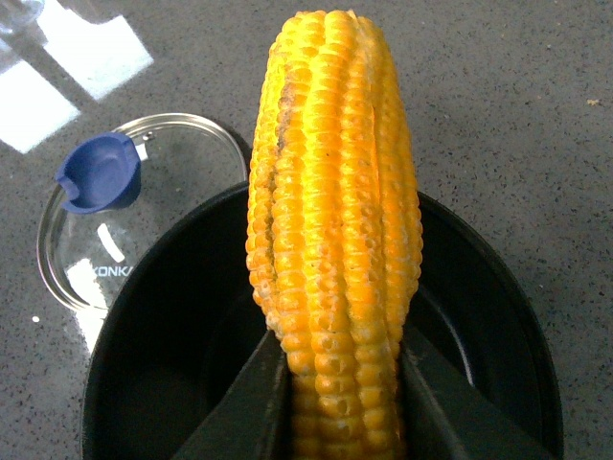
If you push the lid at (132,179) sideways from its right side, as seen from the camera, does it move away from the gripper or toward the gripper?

away from the gripper

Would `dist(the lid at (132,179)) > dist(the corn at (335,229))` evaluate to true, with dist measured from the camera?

yes

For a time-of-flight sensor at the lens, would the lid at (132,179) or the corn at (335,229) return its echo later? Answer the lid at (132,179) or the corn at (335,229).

the lid

